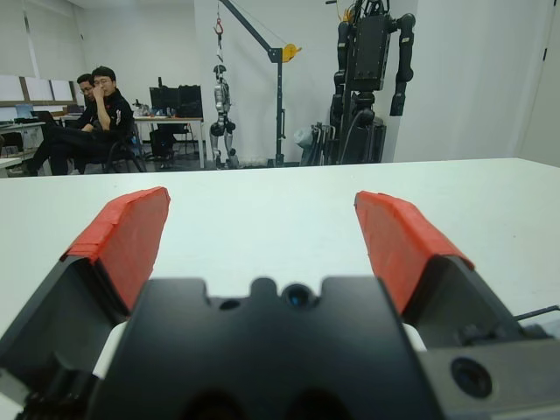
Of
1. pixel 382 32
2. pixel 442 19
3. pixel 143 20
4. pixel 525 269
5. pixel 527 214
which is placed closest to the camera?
pixel 525 269

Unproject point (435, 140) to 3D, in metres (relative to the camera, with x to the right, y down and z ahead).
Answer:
(2.291, -1.060, 3.496)

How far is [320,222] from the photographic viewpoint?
0.371 m

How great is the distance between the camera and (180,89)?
391.0cm

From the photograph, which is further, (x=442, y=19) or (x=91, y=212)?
(x=442, y=19)

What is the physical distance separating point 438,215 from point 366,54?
6.216 feet

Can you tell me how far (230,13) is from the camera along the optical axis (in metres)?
3.458

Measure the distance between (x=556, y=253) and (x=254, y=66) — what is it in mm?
4101

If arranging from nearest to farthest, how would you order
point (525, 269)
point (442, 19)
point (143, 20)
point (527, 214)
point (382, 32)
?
1. point (525, 269)
2. point (527, 214)
3. point (382, 32)
4. point (442, 19)
5. point (143, 20)

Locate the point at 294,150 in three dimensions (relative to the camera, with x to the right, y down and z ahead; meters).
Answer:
(0.486, -1.093, 4.107)

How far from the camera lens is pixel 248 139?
13.484 ft

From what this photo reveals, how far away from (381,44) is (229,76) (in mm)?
2514

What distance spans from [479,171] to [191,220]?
760 mm

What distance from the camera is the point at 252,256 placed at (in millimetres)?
282

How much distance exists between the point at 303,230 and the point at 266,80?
156.65 inches

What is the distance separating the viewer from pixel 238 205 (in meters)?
0.441

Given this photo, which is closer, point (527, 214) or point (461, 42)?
point (527, 214)

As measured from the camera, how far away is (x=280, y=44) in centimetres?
360.8

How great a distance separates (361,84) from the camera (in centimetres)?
197.7

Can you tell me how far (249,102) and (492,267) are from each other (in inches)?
160.58

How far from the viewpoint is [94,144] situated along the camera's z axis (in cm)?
239.1

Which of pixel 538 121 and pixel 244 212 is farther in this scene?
pixel 538 121

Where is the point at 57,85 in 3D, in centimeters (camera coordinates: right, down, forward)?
(-313.3, -205.0, 394.7)
